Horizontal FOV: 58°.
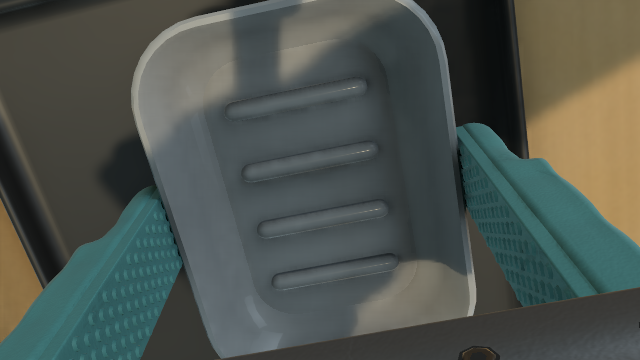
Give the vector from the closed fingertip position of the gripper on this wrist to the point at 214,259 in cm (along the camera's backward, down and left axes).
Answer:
(-0.5, 2.3, 3.3)

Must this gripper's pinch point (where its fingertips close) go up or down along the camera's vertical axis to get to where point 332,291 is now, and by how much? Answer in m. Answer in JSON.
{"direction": "down", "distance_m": 0.036}

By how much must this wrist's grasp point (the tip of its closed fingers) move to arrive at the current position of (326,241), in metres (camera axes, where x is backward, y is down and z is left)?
(-0.011, 0.018, -0.004)

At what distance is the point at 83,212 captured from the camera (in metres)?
0.25

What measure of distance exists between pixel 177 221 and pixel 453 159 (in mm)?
84

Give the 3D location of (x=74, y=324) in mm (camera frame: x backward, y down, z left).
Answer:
(-115, 29, 49)

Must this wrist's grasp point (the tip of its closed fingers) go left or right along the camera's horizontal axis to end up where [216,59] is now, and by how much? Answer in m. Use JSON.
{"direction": "left", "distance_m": 0.029}

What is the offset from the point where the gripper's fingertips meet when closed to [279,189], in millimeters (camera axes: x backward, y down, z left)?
(-4, 0, 12)

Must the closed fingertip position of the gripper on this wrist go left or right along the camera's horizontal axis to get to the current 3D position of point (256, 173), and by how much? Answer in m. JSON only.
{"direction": "left", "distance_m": 0.019}

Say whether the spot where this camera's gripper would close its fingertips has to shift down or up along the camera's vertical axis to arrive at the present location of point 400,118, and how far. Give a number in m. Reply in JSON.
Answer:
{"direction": "up", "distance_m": 0.022}

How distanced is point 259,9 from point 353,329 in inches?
4.52

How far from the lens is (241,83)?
0.579ft

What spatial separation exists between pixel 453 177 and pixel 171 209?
0.08 meters

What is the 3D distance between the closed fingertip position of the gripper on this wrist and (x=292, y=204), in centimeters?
1.1

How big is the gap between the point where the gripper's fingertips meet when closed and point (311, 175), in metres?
0.005

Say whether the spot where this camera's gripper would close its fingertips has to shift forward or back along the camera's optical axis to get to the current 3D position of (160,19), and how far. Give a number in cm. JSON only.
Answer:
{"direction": "forward", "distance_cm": 3.3}

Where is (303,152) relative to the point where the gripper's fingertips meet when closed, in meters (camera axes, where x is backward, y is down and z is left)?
(0.001, -0.012, 0.004)

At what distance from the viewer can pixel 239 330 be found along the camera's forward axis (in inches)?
7.86

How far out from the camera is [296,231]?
0.629 feet

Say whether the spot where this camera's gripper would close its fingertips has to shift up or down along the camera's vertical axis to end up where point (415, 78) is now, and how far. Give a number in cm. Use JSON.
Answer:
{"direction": "up", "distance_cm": 3.3}
